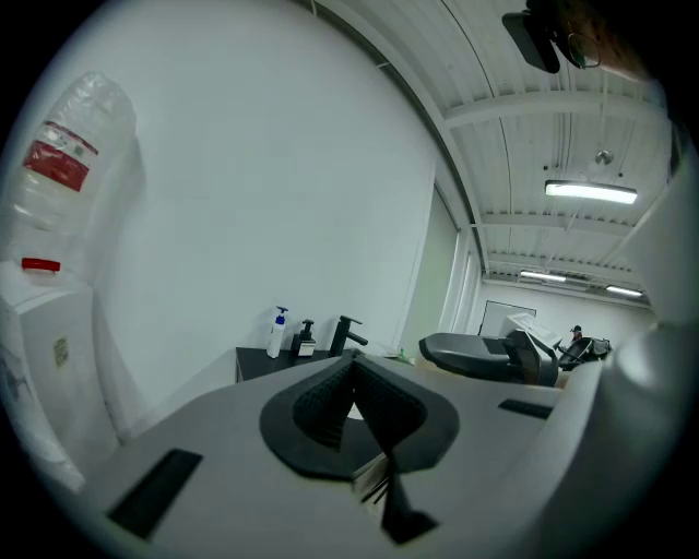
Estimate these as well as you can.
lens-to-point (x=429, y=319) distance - 198.0 centimeters
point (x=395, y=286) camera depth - 103.9 centimeters
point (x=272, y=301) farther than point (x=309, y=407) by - 48.7 centimeters
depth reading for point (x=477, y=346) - 10.8 centimeters
